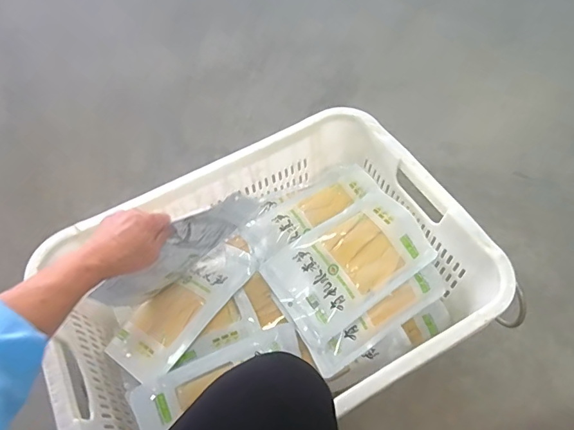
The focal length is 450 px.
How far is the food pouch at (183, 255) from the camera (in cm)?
65.3
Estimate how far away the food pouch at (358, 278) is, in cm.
70.8
